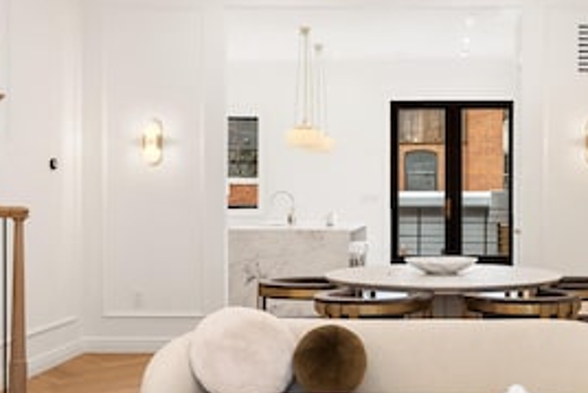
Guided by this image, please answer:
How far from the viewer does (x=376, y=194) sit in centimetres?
1094

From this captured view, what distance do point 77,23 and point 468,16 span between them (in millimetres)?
3473

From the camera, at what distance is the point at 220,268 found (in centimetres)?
716

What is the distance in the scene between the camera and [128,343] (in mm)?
7203

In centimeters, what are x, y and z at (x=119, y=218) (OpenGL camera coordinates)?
(-135, -17, -726)

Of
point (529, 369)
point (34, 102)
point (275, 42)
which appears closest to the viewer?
point (529, 369)

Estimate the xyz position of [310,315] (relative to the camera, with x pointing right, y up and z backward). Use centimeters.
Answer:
(14, -93, -697)

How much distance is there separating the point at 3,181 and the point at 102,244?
1.28 meters

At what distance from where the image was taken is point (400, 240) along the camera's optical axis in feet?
36.1

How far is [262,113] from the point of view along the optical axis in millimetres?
11330

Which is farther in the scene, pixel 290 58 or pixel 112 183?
pixel 290 58

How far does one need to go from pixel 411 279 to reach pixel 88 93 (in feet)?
11.2

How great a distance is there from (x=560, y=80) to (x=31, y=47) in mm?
3933

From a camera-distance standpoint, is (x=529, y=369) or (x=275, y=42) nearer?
(x=529, y=369)

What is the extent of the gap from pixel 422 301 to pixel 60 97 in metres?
3.42

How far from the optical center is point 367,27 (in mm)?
9107

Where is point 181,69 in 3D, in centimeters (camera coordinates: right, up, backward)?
(-87, 102, -718)

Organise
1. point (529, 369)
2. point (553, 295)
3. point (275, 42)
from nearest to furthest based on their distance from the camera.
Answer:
point (529, 369), point (553, 295), point (275, 42)

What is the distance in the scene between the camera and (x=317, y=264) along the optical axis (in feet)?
24.8

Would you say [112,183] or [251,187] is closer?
[112,183]

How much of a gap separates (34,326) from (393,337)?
11.1 feet

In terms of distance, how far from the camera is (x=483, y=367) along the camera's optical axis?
3842 millimetres

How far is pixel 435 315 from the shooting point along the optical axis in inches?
205
